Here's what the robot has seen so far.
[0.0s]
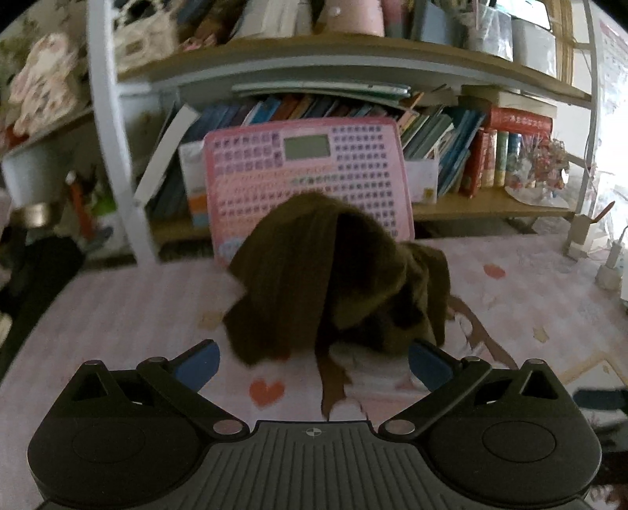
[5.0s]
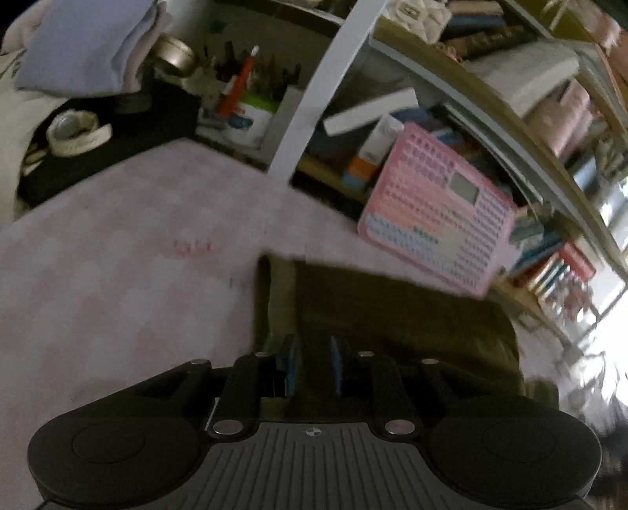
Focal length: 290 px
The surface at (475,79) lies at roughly 344 mm from the camera.
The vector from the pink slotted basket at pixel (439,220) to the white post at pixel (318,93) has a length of 293 mm.
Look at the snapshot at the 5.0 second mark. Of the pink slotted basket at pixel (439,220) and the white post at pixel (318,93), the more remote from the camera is the pink slotted basket.
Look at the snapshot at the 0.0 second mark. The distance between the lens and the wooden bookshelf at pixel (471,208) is 495 mm.
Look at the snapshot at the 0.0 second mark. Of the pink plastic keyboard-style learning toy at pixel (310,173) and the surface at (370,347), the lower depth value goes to the surface at (370,347).
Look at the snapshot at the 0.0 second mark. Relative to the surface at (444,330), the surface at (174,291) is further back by 110 mm.
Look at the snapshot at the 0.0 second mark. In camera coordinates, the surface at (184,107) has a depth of 354 mm.
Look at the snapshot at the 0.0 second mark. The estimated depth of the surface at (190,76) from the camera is 409 mm.
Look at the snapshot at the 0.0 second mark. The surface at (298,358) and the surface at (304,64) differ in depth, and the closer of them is the surface at (298,358).
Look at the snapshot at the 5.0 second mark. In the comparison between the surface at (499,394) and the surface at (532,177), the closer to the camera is the surface at (499,394).
